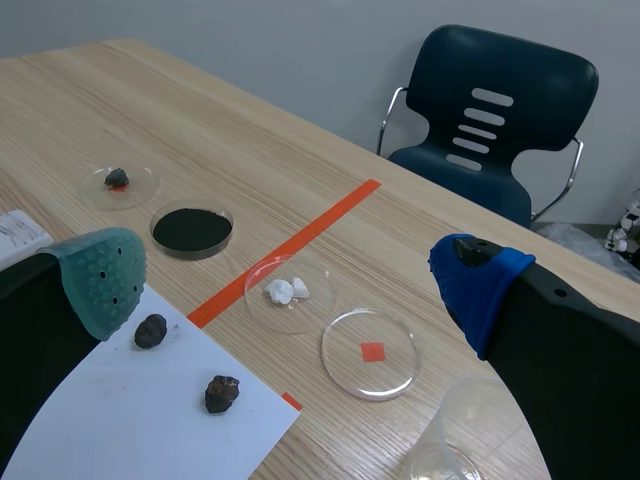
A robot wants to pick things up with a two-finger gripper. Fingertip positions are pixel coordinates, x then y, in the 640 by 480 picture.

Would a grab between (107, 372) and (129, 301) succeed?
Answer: No

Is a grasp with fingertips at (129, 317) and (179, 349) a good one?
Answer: Yes

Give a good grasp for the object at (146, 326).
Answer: [[122, 345], [180, 325]]

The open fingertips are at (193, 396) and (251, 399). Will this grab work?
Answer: Yes

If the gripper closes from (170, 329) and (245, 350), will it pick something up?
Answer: No

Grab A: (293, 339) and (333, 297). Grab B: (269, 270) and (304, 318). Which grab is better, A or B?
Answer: B

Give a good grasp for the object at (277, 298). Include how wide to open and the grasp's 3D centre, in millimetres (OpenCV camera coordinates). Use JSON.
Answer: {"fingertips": [[276, 276], [299, 310]], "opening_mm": 47, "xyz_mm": [-39, 55, 390]}

